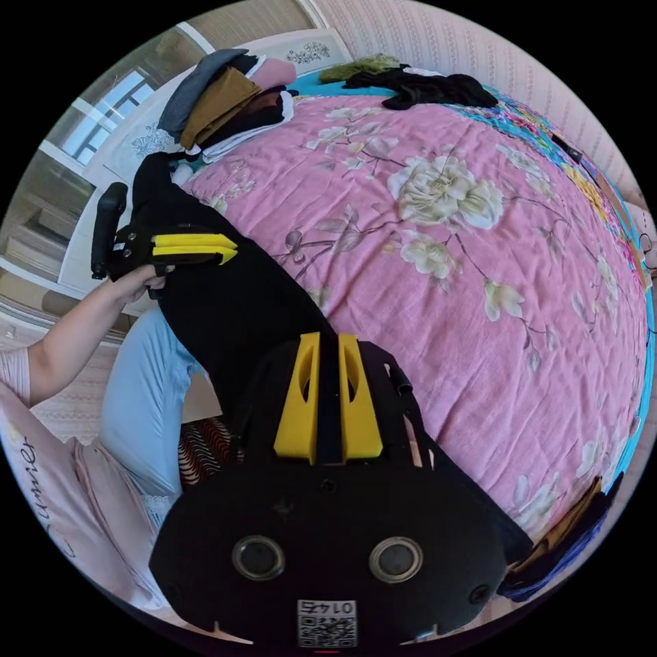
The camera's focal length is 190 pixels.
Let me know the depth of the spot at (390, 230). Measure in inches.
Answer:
The depth is 8.4 inches.
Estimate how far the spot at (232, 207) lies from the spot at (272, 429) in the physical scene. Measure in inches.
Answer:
Close to 15.7 inches.
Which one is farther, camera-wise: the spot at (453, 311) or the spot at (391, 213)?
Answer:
I'd go with the spot at (391, 213).
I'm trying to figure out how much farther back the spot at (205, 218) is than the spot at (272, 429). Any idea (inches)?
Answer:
The spot at (205, 218) sits 8.9 inches further back.
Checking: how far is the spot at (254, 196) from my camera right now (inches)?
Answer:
Roughly 11.4 inches.
